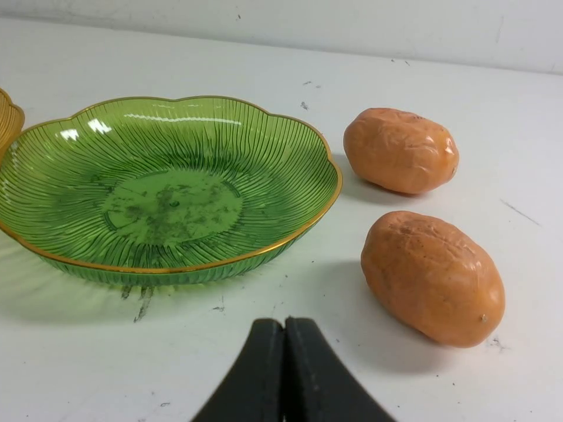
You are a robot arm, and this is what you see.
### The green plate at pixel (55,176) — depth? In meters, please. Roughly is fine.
0.41 meters.

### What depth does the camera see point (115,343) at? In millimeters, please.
296 millimeters.

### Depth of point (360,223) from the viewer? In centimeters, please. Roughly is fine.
41 centimeters.

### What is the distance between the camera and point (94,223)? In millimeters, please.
382 millimeters.

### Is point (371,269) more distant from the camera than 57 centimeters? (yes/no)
No.

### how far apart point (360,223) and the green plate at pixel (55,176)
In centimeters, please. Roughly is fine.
24 centimeters.

